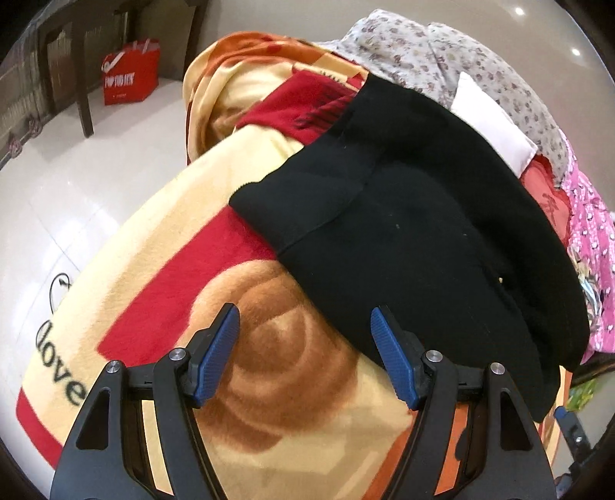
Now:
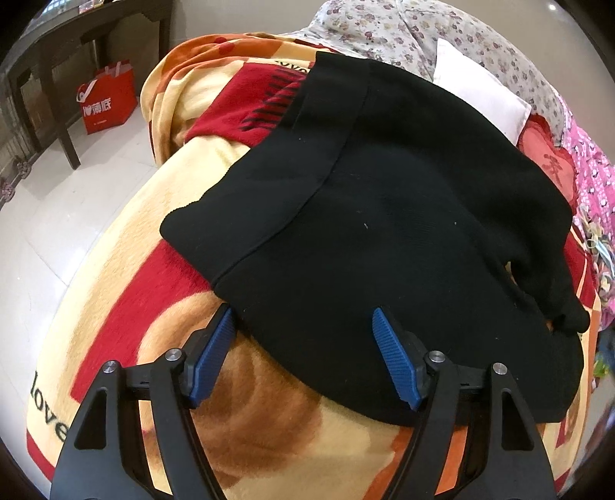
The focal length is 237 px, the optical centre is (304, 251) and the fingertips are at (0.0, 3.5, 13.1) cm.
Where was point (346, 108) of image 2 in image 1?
[386, 128]
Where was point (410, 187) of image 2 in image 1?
[430, 201]
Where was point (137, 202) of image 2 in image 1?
[197, 171]
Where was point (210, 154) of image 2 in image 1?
[265, 143]
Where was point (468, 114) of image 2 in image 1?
[481, 146]
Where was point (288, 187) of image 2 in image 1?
[339, 184]
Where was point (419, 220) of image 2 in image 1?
[436, 228]
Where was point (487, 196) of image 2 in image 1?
[489, 219]
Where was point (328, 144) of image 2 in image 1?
[368, 155]
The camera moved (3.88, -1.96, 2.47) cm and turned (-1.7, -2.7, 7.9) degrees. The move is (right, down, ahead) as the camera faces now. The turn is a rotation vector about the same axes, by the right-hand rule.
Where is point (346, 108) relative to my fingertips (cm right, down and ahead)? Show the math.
In image 1: (386, 128)
Lens distortion: too large to triangulate
Depth ~ 17.6 cm
Right of the camera ~ 3.6 cm
Down from the camera ~ -12.4 cm
From the fingertips = (right, down, depth) - fingertips = (3.6, -12.4, 17.6) - (0.0, 3.5, 13.1) = (3.6, -15.9, 4.5) cm
Between the fingers? no
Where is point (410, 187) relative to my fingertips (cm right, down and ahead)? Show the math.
In image 1: (430, 201)
Lens distortion: too large to triangulate
Depth ~ 16.3 cm
Right of the camera ~ 8.0 cm
Down from the camera ~ -4.9 cm
From the fingertips = (right, down, depth) - fingertips = (8.0, -4.9, 16.3) - (0.0, 3.5, 13.1) = (8.0, -8.4, 3.2) cm
Between the fingers? no
